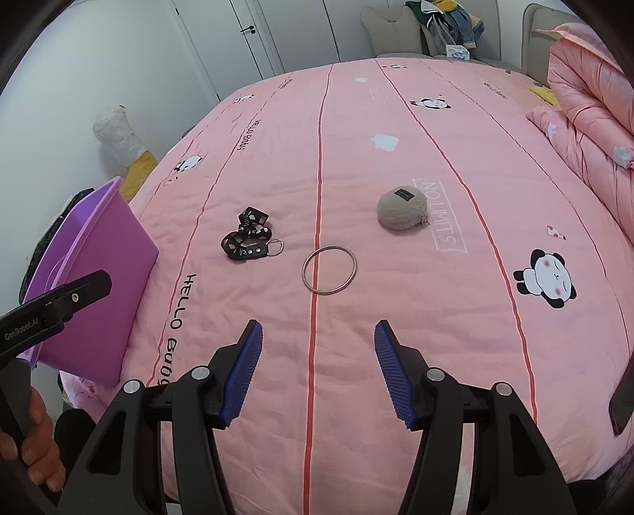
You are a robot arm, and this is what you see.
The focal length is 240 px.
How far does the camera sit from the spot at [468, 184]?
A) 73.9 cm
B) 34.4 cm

B

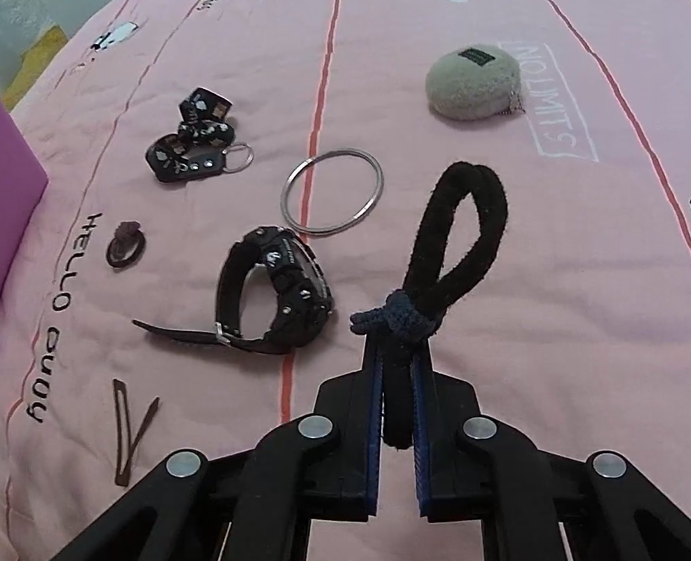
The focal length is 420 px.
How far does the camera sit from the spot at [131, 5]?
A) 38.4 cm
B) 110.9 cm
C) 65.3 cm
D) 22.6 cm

C

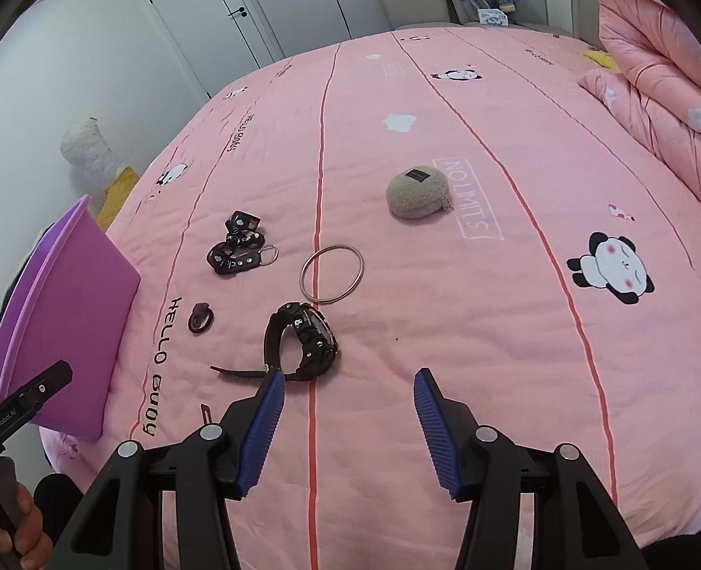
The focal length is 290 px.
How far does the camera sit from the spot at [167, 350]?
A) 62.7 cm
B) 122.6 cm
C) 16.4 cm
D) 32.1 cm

D

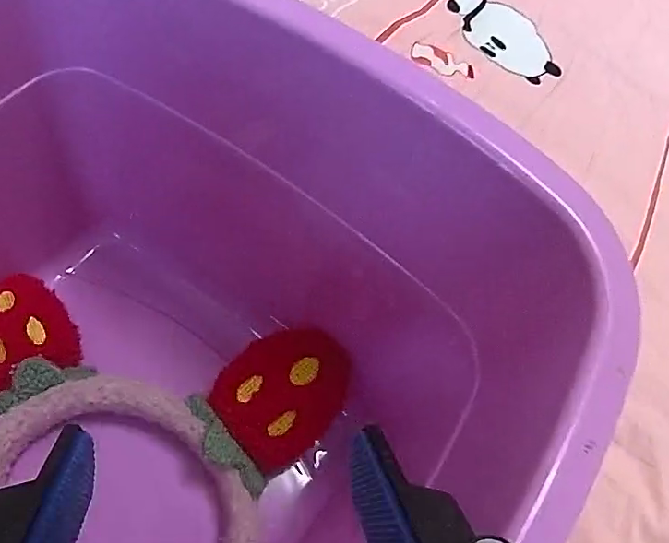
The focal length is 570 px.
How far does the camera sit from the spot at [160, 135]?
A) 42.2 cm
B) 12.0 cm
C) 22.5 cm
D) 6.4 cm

C

